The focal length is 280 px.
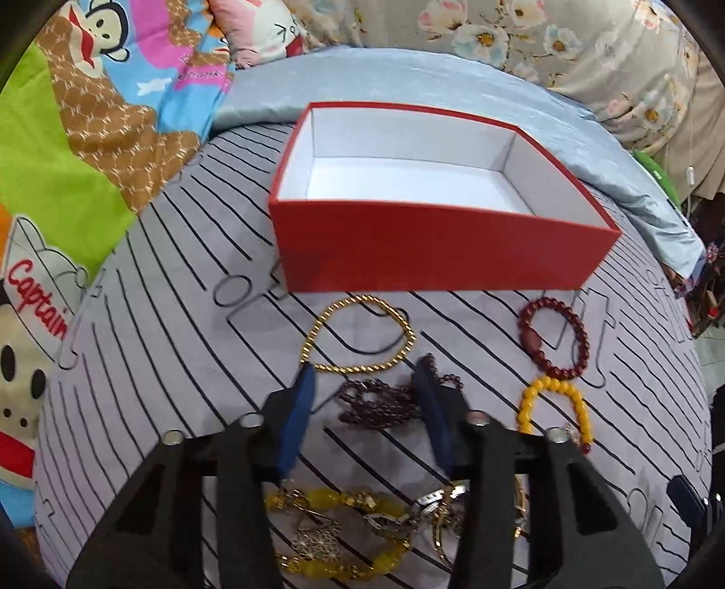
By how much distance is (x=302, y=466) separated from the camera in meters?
0.109

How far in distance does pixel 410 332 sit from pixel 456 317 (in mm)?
32

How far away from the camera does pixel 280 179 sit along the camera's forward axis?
127 mm

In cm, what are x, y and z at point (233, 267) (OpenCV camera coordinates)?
(-8.6, -1.8, 17.2)

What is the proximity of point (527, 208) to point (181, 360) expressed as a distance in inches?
12.41

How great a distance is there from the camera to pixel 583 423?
116 millimetres

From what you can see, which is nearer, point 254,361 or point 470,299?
point 254,361

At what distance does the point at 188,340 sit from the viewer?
13.9 centimetres

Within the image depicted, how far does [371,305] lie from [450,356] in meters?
0.054

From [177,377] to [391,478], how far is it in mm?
124

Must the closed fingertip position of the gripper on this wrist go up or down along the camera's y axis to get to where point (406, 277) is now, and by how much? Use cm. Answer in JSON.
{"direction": "up", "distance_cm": 4.4}

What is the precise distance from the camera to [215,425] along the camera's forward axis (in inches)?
4.52

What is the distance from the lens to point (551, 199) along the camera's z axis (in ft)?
0.675

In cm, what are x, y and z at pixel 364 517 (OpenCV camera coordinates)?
(0.1, 9.6, 9.2)

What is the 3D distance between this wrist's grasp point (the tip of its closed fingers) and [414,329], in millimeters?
41

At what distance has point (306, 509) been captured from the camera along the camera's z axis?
9.6 centimetres

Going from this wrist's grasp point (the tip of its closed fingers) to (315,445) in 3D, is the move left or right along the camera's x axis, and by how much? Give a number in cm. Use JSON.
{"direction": "left", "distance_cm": 2.2}

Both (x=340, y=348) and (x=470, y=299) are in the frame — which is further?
(x=470, y=299)

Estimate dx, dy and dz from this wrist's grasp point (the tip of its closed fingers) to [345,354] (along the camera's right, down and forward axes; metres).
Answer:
(-0.009, -0.003, 0.013)

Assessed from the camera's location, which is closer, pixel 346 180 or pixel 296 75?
pixel 346 180

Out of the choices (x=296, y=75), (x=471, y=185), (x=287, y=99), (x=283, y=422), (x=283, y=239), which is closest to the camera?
(x=283, y=422)

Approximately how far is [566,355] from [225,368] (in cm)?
21.0

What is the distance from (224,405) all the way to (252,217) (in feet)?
0.474

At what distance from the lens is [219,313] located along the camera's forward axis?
0.496 ft

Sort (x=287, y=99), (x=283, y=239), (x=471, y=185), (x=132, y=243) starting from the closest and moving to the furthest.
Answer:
(x=283, y=239), (x=132, y=243), (x=471, y=185), (x=287, y=99)

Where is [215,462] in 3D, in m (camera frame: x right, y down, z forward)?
(-0.042, 0.048, 0.061)

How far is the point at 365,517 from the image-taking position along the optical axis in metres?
0.091
